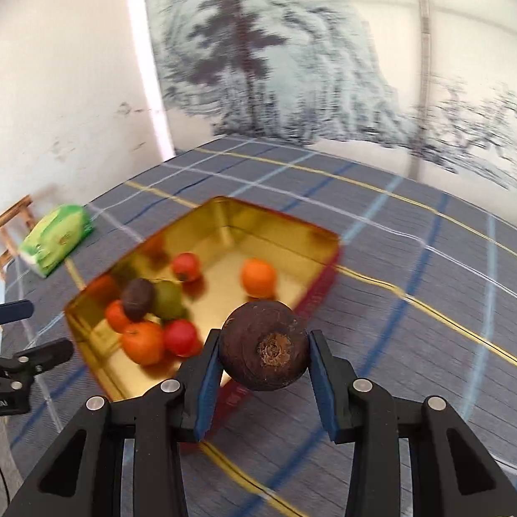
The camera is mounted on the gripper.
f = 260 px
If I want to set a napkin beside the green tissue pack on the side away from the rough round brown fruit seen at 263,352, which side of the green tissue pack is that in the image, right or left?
left
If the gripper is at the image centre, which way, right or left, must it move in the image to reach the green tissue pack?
left
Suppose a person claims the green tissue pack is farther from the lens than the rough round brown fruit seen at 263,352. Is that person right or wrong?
right
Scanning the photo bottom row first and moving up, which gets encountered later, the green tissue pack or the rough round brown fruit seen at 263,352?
the green tissue pack
